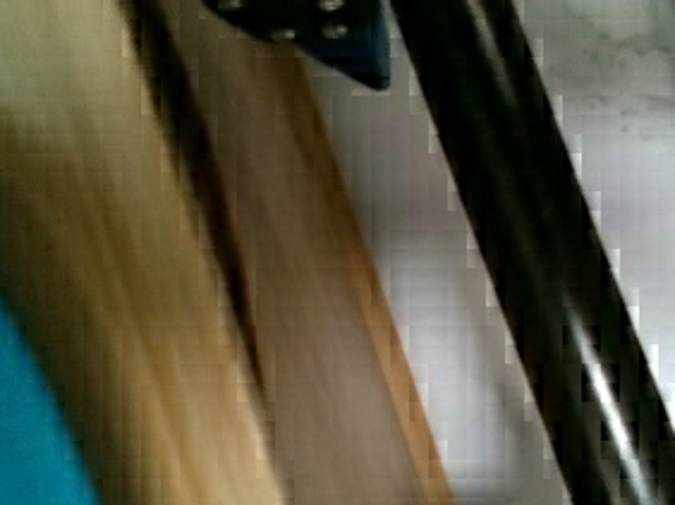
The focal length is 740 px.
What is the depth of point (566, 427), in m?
0.122
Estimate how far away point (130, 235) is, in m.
0.093
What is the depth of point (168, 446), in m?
0.090
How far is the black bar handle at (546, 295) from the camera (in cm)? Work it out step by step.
Actual span ≈ 2.0 cm
Edge pixels: (503, 313), (612, 268)
Span in pixels = √((612 − 503)² + (313 − 268)²) = 118 px
Depth = focal length × actual span ÷ span in pixels = 740 × 2.0 ÷ 118 = 12.5 cm
